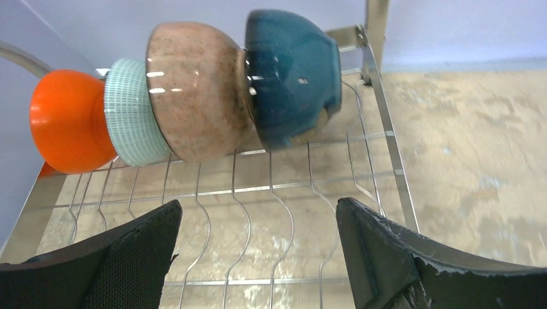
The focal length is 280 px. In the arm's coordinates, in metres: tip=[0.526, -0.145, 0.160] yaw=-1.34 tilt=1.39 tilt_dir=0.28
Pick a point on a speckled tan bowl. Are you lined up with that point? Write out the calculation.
Speckled tan bowl: at (198, 87)
Where the gripper would land if it went straight down: (302, 258)
Offset right in the image ~ -0.052 m
Offset up in the image ~ 0.094 m
Image right, in the arm's axes = (cos(yaw), sin(yaw)) = (cos(-1.34), sin(-1.34)) = (0.229, -0.973)
Image up, in the arm's axes = (-sin(yaw), cos(yaw)) = (0.973, 0.229)
Move = offset right * image right + offset up * image up = -0.052 * (0.229, -0.973) + 0.094 * (0.973, 0.229) = (0.080, 0.072) m
Goal = tip + move = (0.526, -0.145) + (0.080, 0.072) = (0.606, -0.073) m
Distance to move = sqrt(0.080**2 + 0.072**2) = 0.108 m
Lined up (within 0.02 m)? 0.108 >= 0.02, so no
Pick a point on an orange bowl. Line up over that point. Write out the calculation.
Orange bowl: at (69, 131)
Where the gripper would land if it went straight down: (302, 258)
Offset right in the image ~ -0.202 m
Offset up in the image ~ 0.101 m
Image right, in the arm's axes = (cos(yaw), sin(yaw)) = (cos(-1.34), sin(-1.34)) = (0.229, -0.973)
Image up, in the arm's axes = (-sin(yaw), cos(yaw)) = (0.973, 0.229)
Move = offset right * image right + offset up * image up = -0.202 * (0.229, -0.973) + 0.101 * (0.973, 0.229) = (0.052, 0.220) m
Goal = tip + move = (0.526, -0.145) + (0.052, 0.220) = (0.578, 0.075) m
Distance to move = sqrt(0.052**2 + 0.220**2) = 0.226 m
Lined up before the move (within 0.02 m)? 0.226 >= 0.02, so no
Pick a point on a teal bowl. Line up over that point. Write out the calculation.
Teal bowl: at (293, 55)
Where the gripper would land if it went straight down: (302, 258)
Offset right in the image ~ 0.020 m (as if seen from straight overhead; perspective puts the point's pixel left of the landing spot)
Offset up in the image ~ 0.108 m
Image right, in the arm's axes = (cos(yaw), sin(yaw)) = (cos(-1.34), sin(-1.34)) = (0.229, -0.973)
Image up, in the arm's axes = (-sin(yaw), cos(yaw)) = (0.973, 0.229)
Move = offset right * image right + offset up * image up = 0.020 * (0.229, -0.973) + 0.108 * (0.973, 0.229) = (0.110, 0.005) m
Goal = tip + move = (0.526, -0.145) + (0.110, 0.005) = (0.636, -0.140) m
Distance to move = sqrt(0.110**2 + 0.005**2) = 0.110 m
Lined up before the move (within 0.02 m)? 0.110 >= 0.02, so no
